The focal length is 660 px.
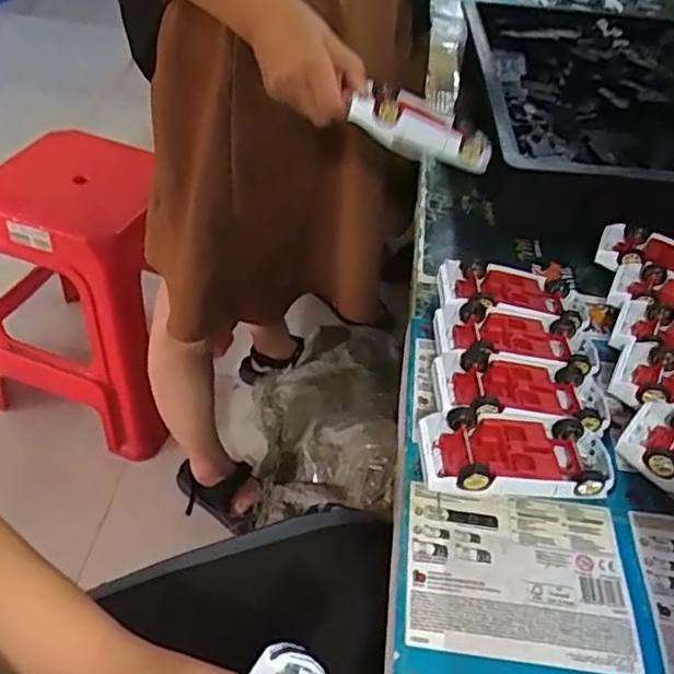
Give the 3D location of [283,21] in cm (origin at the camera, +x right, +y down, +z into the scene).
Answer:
(-4.0, -24.1, 50.6)

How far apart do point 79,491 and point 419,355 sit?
0.99 metres

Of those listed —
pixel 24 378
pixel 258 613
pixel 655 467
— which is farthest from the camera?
pixel 24 378

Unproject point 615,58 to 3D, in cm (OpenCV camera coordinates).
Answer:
(35.4, -35.4, 84.4)

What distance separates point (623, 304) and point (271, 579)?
1.223 ft

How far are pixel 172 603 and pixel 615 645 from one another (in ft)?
1.04

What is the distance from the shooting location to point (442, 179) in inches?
28.09

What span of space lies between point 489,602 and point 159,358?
2.392ft

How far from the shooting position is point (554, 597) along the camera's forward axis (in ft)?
1.30

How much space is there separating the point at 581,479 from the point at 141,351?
2.878 ft

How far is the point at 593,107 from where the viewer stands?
776 millimetres

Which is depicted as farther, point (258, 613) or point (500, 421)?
point (258, 613)

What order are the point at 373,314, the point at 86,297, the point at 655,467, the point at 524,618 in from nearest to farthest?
the point at 524,618 < the point at 655,467 < the point at 86,297 < the point at 373,314

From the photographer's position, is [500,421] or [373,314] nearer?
[500,421]

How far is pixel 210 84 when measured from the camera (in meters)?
0.60

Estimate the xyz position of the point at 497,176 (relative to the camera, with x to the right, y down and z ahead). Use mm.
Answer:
(154, -154, 635)

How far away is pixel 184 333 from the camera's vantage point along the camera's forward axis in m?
0.80

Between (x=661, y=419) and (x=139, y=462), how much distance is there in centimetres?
99.9

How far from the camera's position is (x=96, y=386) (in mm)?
1173

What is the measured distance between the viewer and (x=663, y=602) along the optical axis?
1.315 feet

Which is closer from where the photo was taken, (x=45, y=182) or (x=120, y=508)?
(x=45, y=182)

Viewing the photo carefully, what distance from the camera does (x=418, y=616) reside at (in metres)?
0.38

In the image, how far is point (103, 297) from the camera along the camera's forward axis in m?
1.05
